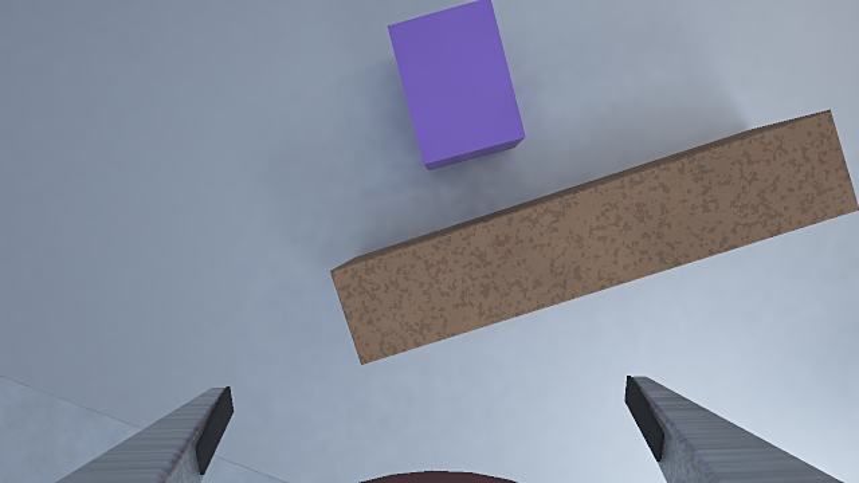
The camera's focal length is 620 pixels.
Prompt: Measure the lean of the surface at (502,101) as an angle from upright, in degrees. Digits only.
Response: 90

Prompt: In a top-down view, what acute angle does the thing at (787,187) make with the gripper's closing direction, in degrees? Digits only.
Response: 17

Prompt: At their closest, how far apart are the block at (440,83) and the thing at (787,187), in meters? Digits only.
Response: 0.032

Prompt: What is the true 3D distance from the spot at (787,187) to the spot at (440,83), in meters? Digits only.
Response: 0.166

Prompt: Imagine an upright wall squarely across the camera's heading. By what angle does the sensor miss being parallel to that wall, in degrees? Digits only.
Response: 86

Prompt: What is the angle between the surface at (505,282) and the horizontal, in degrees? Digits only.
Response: 0

